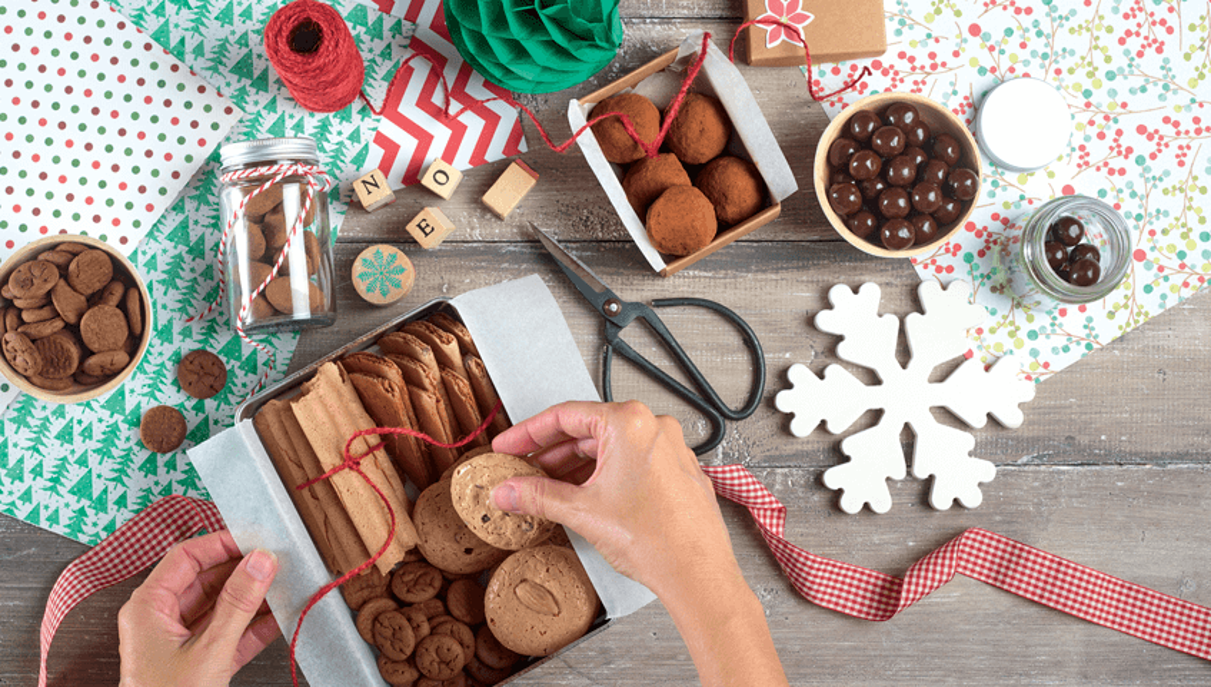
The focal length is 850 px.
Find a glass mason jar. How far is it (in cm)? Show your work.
Location: (276, 235)
Endpoints: (266, 139), (286, 328)
Apparent span = √((286 − 266)² + (328 − 139)²) = 190 px
Real span ≈ 10.7 cm
Depth = focal length × real span / apparent span = 850 × 10.7 / 190 = 47.9 cm
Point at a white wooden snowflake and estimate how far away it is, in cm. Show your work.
Location: (905, 395)
Endpoints: (828, 292), (982, 498)
Apparent span = √((982 − 828)² + (498 − 292)²) = 257 px
Real span ≈ 16.1 cm
Depth = focal length × real span / apparent span = 850 × 16.1 / 257 = 53.2 cm
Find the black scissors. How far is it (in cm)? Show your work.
Location: (648, 314)
Endpoints: (531, 228), (751, 414)
Apparent span = √((751 − 531)² + (414 − 228)²) = 288 px
Real span ≈ 17.3 cm
Depth = focal length × real span / apparent span = 850 × 17.3 / 288 = 51.1 cm
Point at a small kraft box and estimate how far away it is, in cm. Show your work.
Location: (739, 143)
Endpoints: (634, 72), (762, 223)
Apparent span = √((762 − 634)² + (223 − 72)²) = 198 px
Real span ≈ 11.5 cm
Depth = focal length × real span / apparent span = 850 × 11.5 / 198 = 49.4 cm
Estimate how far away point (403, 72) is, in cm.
52.6
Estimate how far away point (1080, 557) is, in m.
0.545
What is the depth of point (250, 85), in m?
0.521
